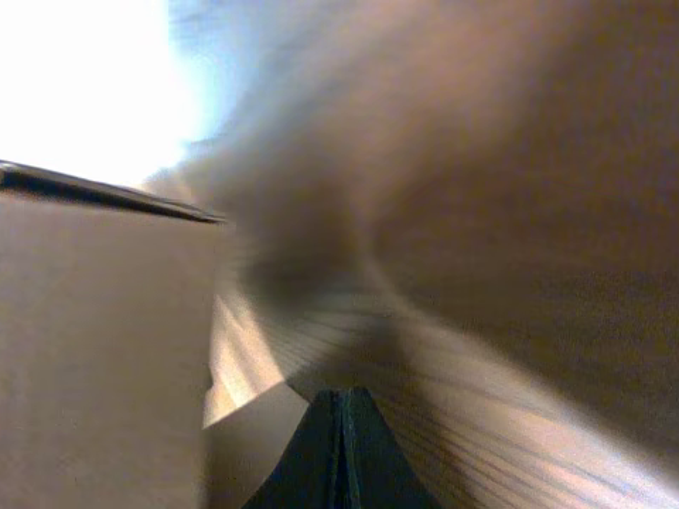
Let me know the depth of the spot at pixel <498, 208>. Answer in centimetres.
6.5 centimetres
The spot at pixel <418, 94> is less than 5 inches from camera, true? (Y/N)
Y
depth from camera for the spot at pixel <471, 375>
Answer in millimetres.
93 millimetres
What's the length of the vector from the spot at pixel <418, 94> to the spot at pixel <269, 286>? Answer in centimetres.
15.3 centimetres
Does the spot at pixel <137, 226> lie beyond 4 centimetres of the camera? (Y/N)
Y
